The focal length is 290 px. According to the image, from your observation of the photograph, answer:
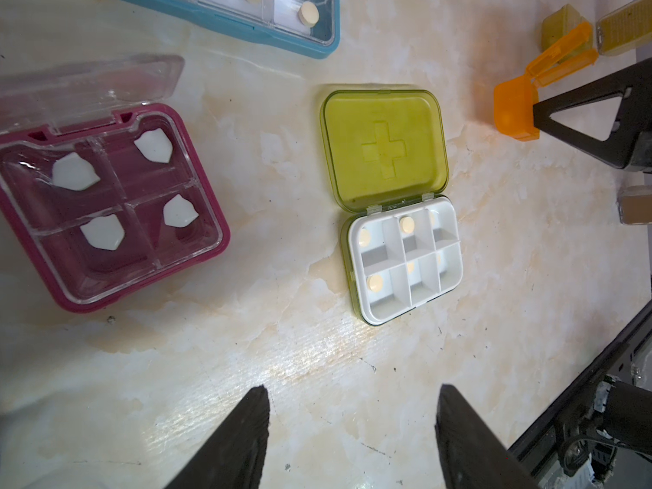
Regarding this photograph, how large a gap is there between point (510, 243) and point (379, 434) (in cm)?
20.0

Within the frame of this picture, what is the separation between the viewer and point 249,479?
0.274ft

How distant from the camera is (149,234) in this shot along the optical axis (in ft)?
0.450

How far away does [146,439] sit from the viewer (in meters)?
0.145

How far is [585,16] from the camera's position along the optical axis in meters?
0.332

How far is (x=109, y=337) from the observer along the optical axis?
0.138m

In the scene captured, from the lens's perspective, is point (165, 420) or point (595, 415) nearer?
point (165, 420)

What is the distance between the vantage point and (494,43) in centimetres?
25.4

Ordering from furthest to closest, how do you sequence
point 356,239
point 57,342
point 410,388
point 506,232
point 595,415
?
point 595,415
point 506,232
point 410,388
point 356,239
point 57,342

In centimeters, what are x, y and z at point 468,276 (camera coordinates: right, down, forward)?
(12.4, 2.6, 24.4)

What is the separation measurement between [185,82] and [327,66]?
0.274 feet

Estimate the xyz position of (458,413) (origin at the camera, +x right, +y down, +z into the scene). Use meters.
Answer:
(0.037, 0.044, 0.078)

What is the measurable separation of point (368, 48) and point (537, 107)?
15.2 cm

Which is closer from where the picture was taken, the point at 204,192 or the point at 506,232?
the point at 204,192

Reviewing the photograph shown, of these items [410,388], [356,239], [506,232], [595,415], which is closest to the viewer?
[356,239]

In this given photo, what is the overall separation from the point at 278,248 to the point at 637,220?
1.613 ft

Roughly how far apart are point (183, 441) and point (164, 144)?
0.135 m

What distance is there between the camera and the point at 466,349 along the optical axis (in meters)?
0.244

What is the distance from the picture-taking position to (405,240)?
0.200 metres

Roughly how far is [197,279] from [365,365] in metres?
0.119

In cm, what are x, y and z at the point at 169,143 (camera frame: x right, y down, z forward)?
(-7.0, -4.3, 13.6)

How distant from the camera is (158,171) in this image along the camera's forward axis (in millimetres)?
137

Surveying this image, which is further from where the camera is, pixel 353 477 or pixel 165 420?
pixel 353 477
